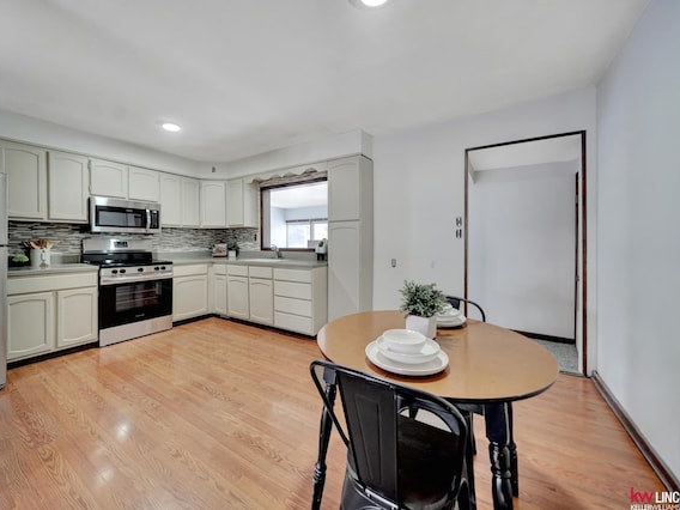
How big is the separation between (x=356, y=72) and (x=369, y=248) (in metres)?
1.87

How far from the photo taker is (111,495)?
132 centimetres

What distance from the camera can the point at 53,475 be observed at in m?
1.42

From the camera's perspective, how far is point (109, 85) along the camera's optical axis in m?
2.32

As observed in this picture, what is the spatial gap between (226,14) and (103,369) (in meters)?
3.00

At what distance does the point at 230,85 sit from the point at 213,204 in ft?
8.38

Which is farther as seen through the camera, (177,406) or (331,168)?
(331,168)

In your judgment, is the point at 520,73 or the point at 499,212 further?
the point at 499,212

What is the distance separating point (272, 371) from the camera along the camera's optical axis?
2.65 meters

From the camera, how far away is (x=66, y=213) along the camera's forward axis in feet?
10.2

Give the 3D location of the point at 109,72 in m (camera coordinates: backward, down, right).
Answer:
(-2.14, -1.36, -1.73)

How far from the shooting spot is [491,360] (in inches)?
44.2

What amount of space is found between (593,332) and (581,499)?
1.63m

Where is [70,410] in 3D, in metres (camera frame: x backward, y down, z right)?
(-1.97, 1.07, -1.87)

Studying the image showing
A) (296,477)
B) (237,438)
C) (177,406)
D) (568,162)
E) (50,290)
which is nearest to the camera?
(296,477)

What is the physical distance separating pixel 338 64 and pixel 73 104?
97.9 inches

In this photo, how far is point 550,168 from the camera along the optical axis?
3597 mm

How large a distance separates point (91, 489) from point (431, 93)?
3389 mm

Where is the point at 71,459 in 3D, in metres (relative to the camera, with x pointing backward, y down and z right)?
(-1.52, 1.10, -1.44)

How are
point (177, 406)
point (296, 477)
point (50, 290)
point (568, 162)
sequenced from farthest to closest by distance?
1. point (568, 162)
2. point (50, 290)
3. point (177, 406)
4. point (296, 477)

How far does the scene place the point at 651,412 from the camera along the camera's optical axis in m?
1.66

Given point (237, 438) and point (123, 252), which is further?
point (123, 252)

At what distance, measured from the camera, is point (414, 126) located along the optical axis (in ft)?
10.8
